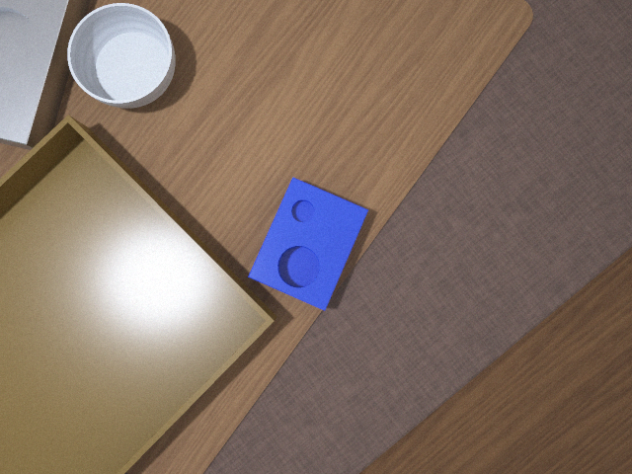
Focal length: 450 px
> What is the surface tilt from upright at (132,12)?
roughly 6 degrees
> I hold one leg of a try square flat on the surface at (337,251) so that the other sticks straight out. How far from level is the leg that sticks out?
roughly 90 degrees
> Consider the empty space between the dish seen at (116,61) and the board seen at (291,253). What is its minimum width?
roughly 9 centimeters
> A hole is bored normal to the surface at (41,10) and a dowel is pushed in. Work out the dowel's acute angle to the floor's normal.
roughly 0 degrees
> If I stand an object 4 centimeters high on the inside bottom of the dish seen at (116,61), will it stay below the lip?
no
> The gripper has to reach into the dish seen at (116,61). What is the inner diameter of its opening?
roughly 6 centimeters
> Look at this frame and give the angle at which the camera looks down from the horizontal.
roughly 85 degrees
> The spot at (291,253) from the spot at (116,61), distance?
roughly 16 centimeters
